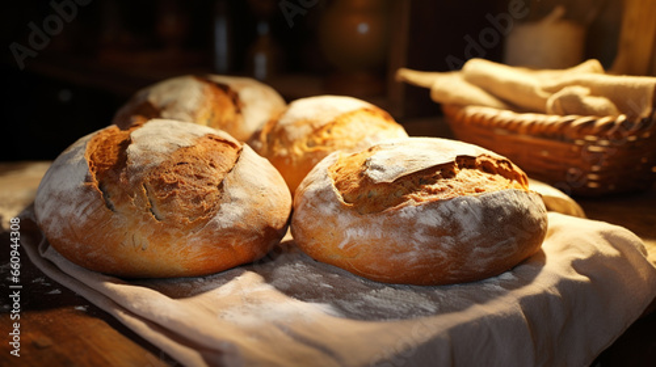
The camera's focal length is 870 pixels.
- Check the length of the round bread loaf @ (x=160, y=201). Report lengths in millimetres.
- My estimate is 200 mm.
- What's the depth of the round bread loaf @ (x=160, y=201) in this frame? Report lengths in millimetres.
- Roughly 682 mm from the viewpoint.
